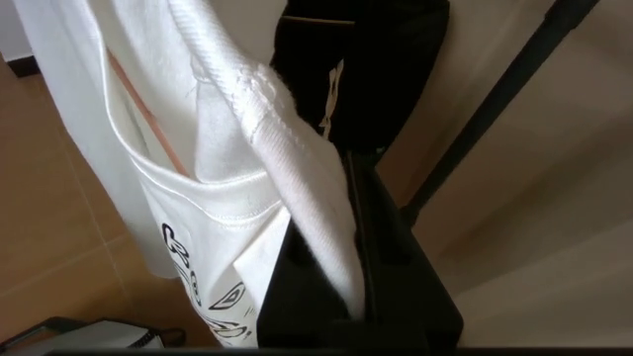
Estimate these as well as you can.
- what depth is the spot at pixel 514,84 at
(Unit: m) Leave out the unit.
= 0.264
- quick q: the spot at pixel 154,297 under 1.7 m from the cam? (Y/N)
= Y
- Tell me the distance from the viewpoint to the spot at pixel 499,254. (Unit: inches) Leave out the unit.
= 28.5
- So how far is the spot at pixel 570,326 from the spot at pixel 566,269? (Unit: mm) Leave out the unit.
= 145
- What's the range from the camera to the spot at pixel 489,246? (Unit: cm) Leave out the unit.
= 74.3
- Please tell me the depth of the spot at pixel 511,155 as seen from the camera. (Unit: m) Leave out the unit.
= 0.606
